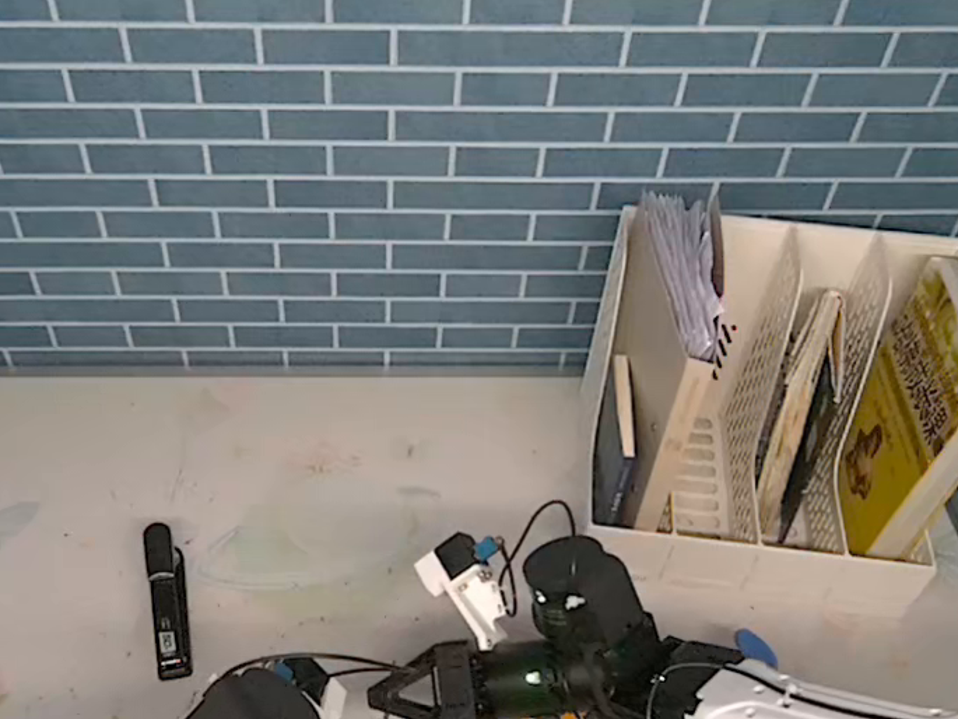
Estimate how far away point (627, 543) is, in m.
0.994
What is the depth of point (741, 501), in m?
1.096
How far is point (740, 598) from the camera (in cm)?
102.0
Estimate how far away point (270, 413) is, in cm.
123.3
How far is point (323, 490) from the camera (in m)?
1.124
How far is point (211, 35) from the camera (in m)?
0.949
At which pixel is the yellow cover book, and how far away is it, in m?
(948, 390), 0.901 m
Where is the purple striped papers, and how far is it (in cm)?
(685, 232), 93.6 cm
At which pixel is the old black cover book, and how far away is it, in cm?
(792, 465), 103.9 cm
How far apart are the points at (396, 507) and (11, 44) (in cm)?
58.6
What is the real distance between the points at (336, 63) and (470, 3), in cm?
13.5
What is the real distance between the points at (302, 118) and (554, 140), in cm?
25.2
